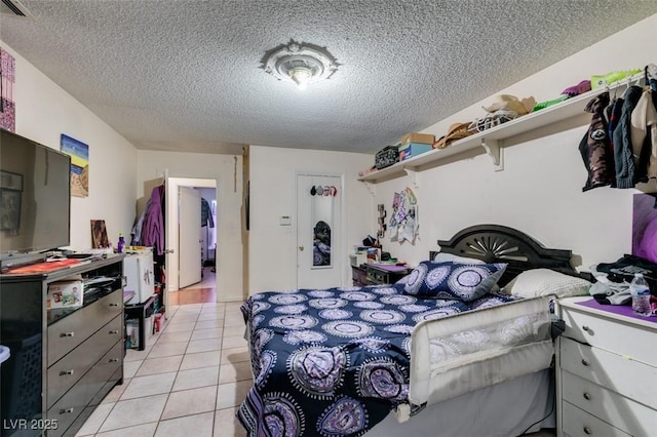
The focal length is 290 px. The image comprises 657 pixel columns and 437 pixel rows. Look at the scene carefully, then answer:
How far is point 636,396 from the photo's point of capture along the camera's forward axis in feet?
4.26

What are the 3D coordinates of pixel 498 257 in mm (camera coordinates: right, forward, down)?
(1421, 2445, 331)

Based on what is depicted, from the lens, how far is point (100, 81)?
229cm

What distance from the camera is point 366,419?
1.33 metres

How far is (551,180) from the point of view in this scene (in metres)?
2.09

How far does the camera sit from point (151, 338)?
3275 millimetres

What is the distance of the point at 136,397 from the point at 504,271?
2914mm

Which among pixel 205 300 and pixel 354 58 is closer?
pixel 354 58

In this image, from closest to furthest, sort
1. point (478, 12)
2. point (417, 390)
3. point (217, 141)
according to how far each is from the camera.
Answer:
1. point (417, 390)
2. point (478, 12)
3. point (217, 141)

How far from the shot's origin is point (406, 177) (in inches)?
151

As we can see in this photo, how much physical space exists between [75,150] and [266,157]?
7.07 feet

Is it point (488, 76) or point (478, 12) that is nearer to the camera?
point (478, 12)

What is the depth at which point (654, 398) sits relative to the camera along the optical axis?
1243 mm

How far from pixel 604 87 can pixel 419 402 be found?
6.13 ft

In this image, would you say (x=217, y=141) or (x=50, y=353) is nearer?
(x=50, y=353)

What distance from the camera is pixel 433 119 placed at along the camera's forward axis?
126 inches

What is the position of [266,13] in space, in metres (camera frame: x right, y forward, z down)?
(-0.33, 1.55, -1.08)

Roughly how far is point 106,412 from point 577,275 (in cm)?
325

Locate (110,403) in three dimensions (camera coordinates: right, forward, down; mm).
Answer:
(-1553, 2082, 1319)

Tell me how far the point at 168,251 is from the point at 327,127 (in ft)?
8.53

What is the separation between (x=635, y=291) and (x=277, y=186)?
374 centimetres

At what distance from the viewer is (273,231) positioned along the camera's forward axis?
4.28 m

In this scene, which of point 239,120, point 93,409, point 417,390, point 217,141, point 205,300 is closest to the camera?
point 417,390
